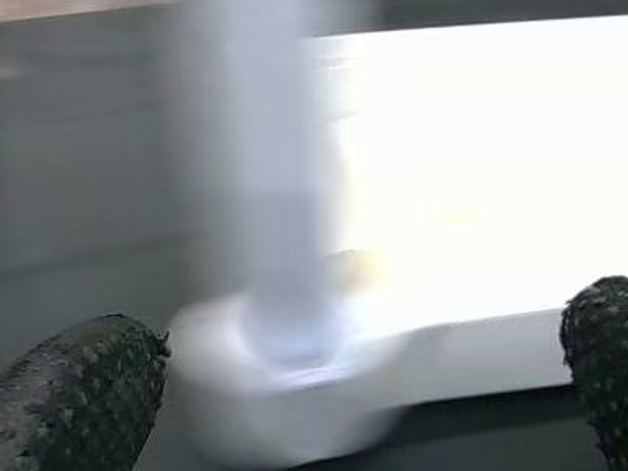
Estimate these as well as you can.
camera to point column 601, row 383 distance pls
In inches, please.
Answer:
3.5 inches or so.
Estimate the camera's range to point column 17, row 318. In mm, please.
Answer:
238 millimeters.
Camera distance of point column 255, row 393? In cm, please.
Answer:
Looks like 17.6 centimeters.
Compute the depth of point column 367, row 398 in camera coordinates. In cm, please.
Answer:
It's roughly 18.6 centimeters from the lens.
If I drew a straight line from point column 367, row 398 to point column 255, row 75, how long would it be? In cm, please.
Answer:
That's roughly 9.6 centimeters.
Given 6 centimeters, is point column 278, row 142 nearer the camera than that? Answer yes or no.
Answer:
no
